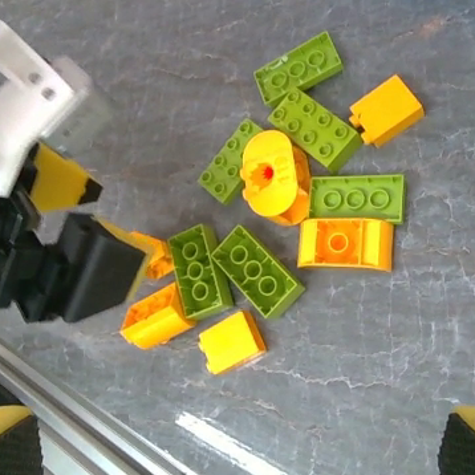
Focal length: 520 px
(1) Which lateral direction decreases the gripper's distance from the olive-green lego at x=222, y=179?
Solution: left
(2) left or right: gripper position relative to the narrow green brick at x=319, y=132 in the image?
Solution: left
